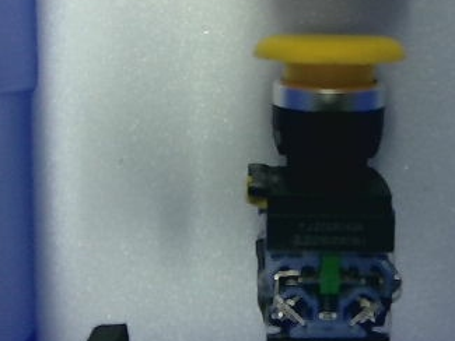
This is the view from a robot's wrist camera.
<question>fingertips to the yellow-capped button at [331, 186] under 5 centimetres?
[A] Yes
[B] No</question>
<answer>A</answer>
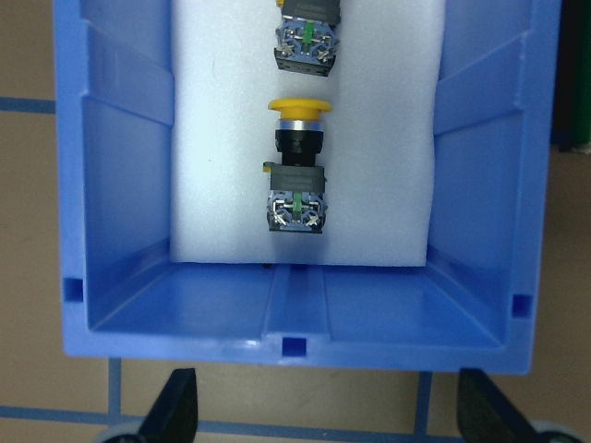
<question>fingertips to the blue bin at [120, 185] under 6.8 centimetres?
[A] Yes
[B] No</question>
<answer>B</answer>
